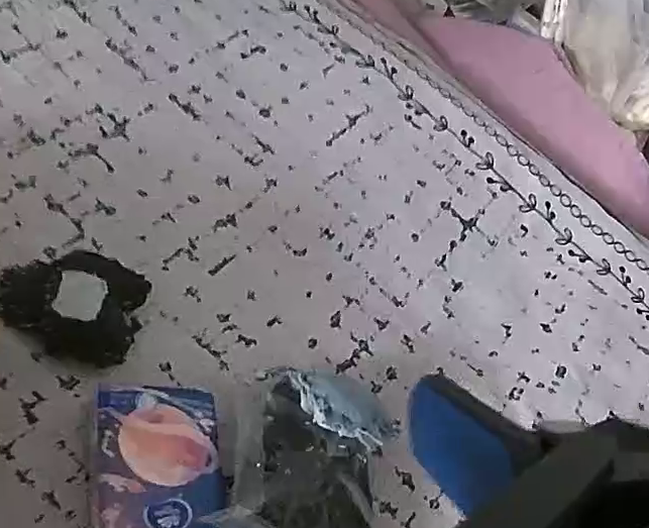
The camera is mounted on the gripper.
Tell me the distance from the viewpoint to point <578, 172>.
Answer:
592 mm.
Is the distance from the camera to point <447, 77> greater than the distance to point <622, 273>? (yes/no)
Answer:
Yes.
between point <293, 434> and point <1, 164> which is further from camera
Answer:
Point <1, 164>.
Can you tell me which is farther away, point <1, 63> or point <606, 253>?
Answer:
Point <606, 253>.
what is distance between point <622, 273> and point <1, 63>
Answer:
427 mm.
